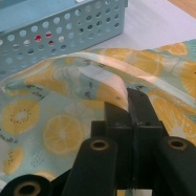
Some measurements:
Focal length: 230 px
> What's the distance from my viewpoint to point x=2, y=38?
267 mm or so.
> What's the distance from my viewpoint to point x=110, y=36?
355 mm or so.
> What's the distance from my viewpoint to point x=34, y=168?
233 mm or so.
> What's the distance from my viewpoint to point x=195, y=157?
66 mm or so.
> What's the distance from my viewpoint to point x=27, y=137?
230 mm or so.
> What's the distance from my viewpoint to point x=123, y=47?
347 mm or so.
